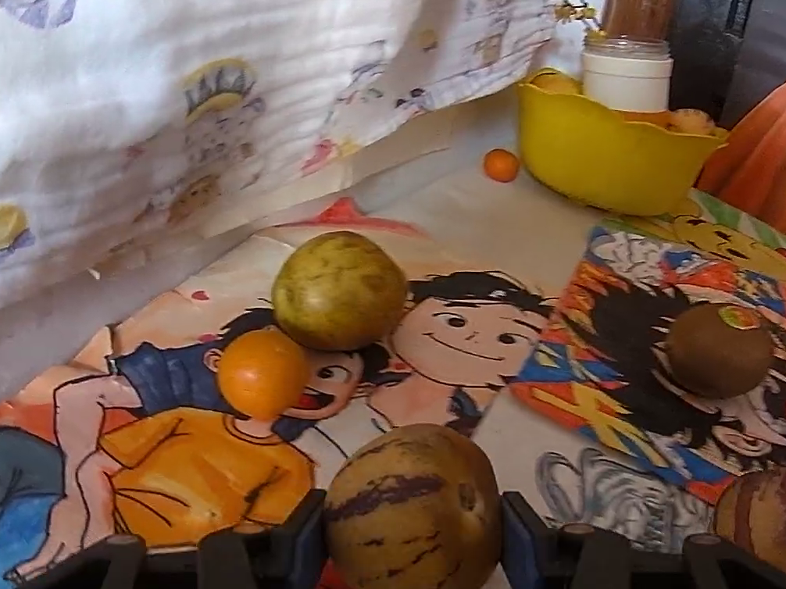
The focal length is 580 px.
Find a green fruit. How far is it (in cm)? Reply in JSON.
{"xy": [341, 288], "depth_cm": 23.2}
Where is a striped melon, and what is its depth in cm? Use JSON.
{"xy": [412, 516], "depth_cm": 12.3}
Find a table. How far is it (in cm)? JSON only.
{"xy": [463, 188], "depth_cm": 48.1}
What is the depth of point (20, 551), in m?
0.140
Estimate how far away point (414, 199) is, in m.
0.438
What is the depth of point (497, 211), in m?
0.453
